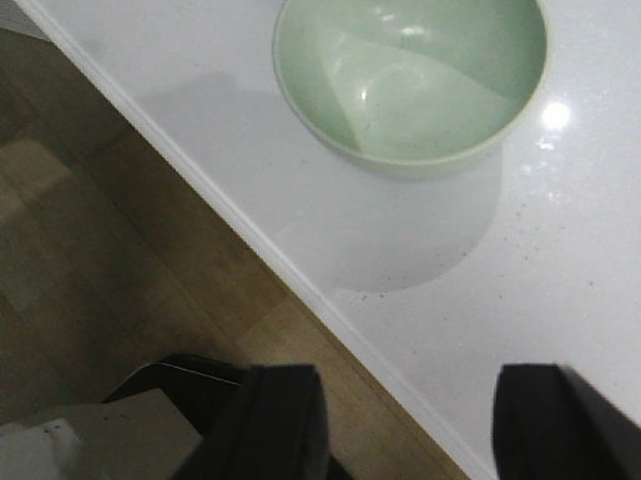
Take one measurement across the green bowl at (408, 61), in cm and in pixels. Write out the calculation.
True size ≈ 12.7 cm
Opposite edges: (274, 64), (544, 64)
Size in the image = 544 - 274 = 270 px
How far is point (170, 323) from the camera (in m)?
1.274
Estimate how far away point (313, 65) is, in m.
0.327
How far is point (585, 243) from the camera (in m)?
0.325
